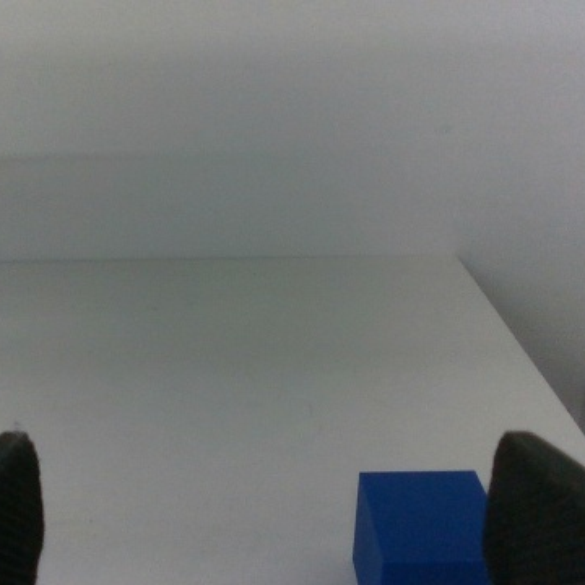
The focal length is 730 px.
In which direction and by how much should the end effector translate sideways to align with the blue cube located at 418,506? 7.0 centimetres right
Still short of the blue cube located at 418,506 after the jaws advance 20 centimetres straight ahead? no
